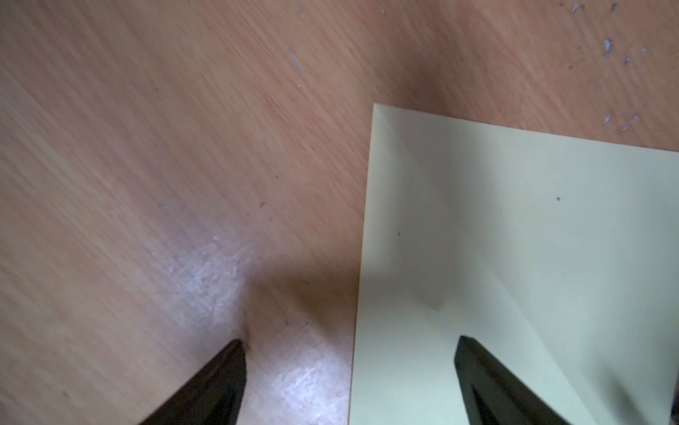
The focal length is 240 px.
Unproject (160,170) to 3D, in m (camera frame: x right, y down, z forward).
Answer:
(-0.079, -0.017, 0.100)

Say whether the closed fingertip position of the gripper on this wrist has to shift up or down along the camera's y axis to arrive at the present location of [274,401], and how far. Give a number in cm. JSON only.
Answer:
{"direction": "down", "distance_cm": 3.0}

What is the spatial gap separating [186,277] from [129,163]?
0.050m

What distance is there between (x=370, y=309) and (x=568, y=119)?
0.138 meters

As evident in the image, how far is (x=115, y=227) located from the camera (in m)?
0.099

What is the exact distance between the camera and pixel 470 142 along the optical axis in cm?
11.9

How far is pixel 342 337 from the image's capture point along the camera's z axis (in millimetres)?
113

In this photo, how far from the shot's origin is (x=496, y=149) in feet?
0.394

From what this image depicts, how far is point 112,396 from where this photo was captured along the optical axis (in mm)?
102

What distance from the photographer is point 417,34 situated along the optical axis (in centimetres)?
11.3

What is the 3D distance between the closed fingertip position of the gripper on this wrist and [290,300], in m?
0.033

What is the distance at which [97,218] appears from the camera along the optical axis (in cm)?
9.8

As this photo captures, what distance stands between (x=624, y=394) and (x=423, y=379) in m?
0.123

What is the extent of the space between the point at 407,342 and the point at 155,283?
117mm

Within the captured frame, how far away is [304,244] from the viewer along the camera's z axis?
0.359ft

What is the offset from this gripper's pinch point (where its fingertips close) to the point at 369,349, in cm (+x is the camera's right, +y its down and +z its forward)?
(1.0, 1.0, 2.0)

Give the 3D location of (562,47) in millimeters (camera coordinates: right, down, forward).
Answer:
(111, -81, 123)

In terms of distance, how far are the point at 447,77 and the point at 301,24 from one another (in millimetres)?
71

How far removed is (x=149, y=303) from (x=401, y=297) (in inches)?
4.43

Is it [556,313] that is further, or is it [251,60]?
[556,313]

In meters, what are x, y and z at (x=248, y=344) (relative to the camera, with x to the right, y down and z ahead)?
(-0.045, 0.055, 0.108)

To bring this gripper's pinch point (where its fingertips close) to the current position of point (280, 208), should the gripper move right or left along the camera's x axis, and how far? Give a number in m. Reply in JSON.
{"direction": "left", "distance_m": 0.031}

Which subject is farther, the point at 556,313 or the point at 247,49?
the point at 556,313

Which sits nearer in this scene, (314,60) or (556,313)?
(314,60)

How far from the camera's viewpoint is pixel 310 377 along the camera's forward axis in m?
0.112
